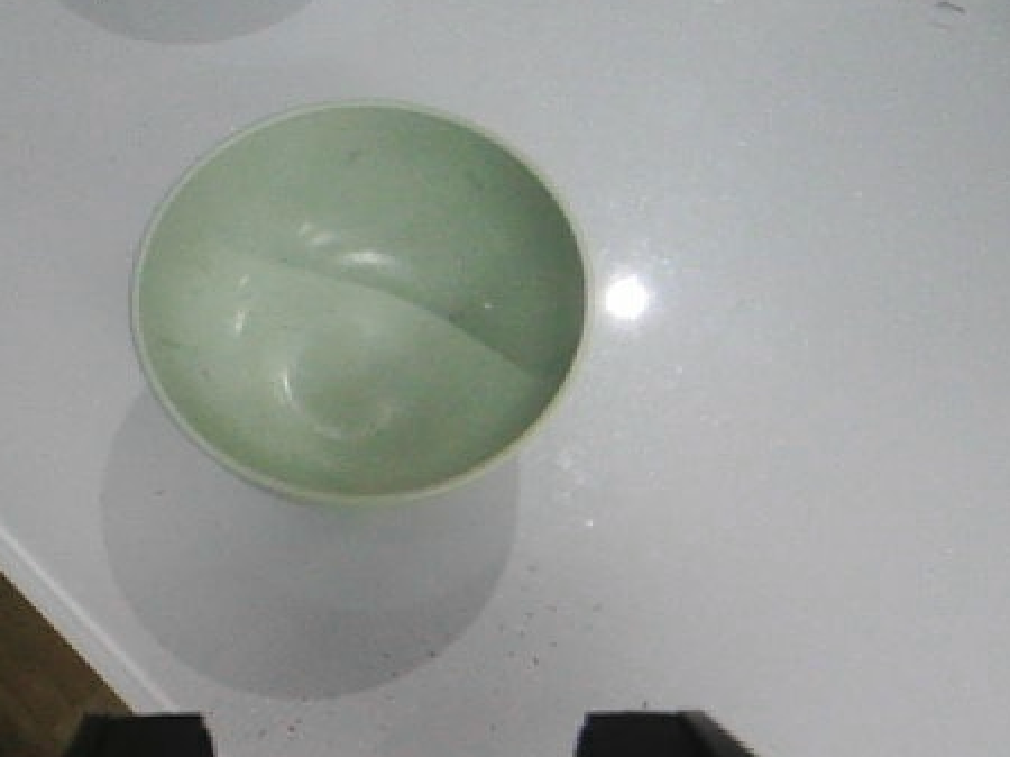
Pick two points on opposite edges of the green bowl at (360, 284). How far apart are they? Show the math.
Actual size ≈ 12.8 cm
Opposite edges: (133, 303), (584, 303)
Size in the image = 584 - 133 = 451 px
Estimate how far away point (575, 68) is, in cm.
42.8
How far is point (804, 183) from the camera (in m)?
0.410
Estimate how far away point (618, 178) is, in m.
0.410
